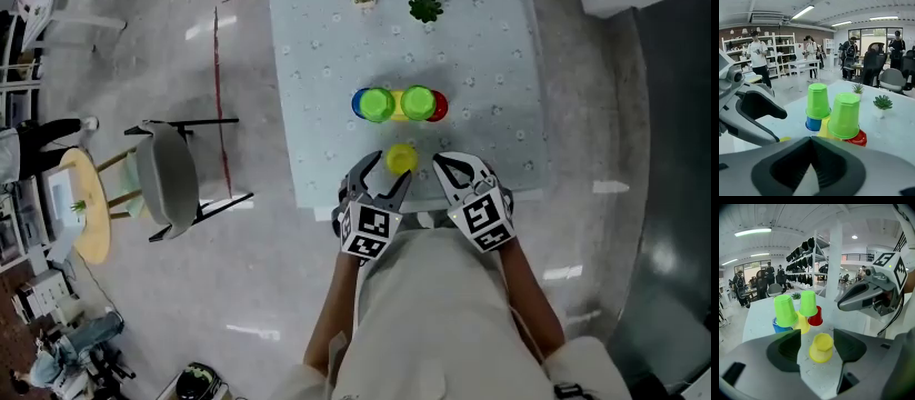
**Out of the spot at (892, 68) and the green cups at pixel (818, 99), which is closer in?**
green cups at pixel (818, 99)

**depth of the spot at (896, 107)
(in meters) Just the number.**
0.38

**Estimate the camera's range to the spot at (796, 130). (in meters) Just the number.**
0.31

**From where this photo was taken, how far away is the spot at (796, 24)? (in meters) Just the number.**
3.68

